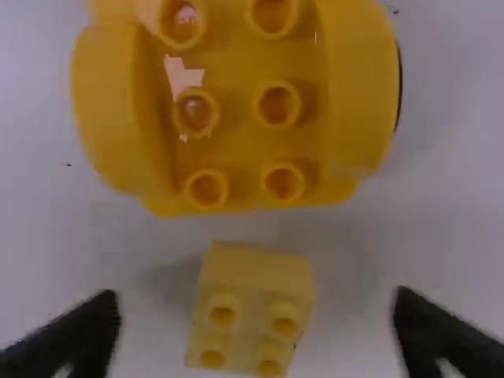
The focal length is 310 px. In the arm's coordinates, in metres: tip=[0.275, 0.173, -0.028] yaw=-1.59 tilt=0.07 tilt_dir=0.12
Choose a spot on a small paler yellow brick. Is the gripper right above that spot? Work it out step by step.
Small paler yellow brick: at (250, 307)
Spot straight below the gripper: (255, 305)
Gap right in the picture ≈ -0.001 m
Gap up in the picture ≈ 0.008 m
Picture right, in the arm's axes = (cos(yaw), sin(yaw)) = (cos(-1.59), sin(-1.59)) = (-0.019, -1.000)
Picture up, in the arm's axes = (-sin(yaw), cos(yaw)) = (1.000, -0.019)
Move = gap right · picture right + gap up · picture up = -0.001 · (-0.019, -1.000) + 0.008 · (1.000, -0.019) = (0.008, 0.001) m
New position = tip + move = (0.275, 0.173) + (0.008, 0.001) = (0.283, 0.174) m
Distance to move = √(0.008² + 0.001²) = 0.008 m
Lined up (within 0.02 m)? 0.008 < 0.02, so yes
